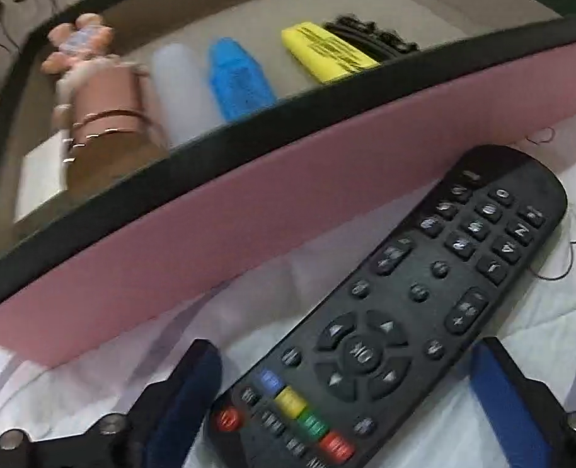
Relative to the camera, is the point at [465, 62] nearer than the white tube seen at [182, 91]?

yes

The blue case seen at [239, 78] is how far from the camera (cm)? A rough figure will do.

around 17 cm

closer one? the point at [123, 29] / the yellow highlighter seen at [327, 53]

the yellow highlighter seen at [327, 53]

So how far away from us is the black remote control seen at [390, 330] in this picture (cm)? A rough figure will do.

around 10 cm

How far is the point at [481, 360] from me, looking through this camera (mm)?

around 96 mm

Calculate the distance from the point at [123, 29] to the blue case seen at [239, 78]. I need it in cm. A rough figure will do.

around 15 cm

